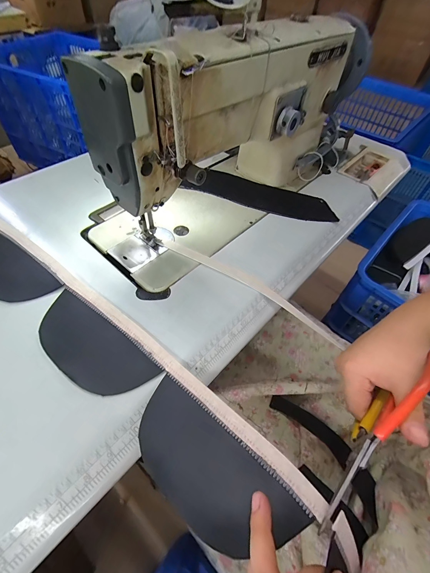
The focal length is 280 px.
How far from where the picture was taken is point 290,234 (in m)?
0.462

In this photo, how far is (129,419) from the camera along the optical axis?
11.13 inches

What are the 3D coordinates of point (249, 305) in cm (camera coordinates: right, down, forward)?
(4.7, 2.7, 37.8)

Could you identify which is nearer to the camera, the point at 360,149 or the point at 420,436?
the point at 420,436

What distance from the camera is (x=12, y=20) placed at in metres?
1.140

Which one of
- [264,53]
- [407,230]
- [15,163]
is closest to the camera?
[264,53]

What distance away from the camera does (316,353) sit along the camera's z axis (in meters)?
0.495

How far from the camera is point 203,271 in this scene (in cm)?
39.7

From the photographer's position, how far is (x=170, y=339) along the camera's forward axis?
33.2cm

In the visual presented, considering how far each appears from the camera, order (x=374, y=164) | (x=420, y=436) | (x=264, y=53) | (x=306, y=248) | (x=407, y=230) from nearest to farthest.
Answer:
(x=420, y=436), (x=264, y=53), (x=306, y=248), (x=374, y=164), (x=407, y=230)

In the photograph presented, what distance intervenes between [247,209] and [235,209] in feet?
0.070

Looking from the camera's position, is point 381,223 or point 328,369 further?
point 381,223

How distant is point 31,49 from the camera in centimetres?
118.5

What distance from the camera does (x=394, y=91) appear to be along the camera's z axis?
1.652m

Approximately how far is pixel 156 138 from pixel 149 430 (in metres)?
0.299

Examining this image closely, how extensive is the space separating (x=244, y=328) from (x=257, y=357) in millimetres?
178

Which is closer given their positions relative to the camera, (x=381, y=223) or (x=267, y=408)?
(x=267, y=408)

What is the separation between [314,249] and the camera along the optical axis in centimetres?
45.4

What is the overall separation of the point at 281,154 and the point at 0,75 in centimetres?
118.5

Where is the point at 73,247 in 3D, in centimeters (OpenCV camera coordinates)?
(-21.3, -5.8, 41.6)

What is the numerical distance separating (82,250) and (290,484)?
1.275ft

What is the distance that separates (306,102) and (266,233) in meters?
0.213

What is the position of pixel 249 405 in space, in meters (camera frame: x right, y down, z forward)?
(0.058, 0.205, 0.475)
